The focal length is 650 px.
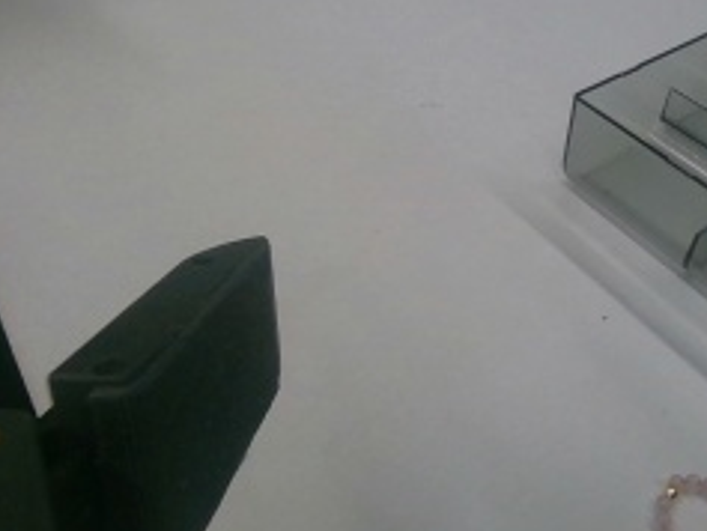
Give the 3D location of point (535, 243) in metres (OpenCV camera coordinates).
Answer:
(0.067, -0.008, 0.230)

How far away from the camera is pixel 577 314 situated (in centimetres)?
20.9

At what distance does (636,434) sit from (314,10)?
26.9cm

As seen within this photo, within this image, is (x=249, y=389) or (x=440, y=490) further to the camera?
(x=440, y=490)

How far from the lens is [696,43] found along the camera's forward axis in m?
0.234

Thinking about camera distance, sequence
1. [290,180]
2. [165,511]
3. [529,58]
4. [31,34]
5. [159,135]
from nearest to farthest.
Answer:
[165,511], [290,180], [159,135], [529,58], [31,34]

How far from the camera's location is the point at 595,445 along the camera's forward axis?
7.08 inches

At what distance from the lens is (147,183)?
0.264m

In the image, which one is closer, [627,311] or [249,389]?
[249,389]

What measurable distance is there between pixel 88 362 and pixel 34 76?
0.288 m

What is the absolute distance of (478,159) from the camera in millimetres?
262

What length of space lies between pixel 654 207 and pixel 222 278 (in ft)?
0.557

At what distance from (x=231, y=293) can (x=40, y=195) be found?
209 millimetres

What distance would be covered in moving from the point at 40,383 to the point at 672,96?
247 millimetres

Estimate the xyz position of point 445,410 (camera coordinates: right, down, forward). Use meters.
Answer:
(0.028, 0.043, 0.192)

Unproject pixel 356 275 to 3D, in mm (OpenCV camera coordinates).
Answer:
(2, 3, 227)

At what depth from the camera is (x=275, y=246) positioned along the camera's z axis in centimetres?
23.9

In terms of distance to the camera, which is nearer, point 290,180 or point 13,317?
point 13,317

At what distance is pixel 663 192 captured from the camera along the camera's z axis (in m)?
0.198

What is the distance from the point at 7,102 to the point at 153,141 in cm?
7.4

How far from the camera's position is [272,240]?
241 mm

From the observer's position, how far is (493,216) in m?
0.241

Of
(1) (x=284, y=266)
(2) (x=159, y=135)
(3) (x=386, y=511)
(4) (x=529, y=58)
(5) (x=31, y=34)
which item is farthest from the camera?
(5) (x=31, y=34)
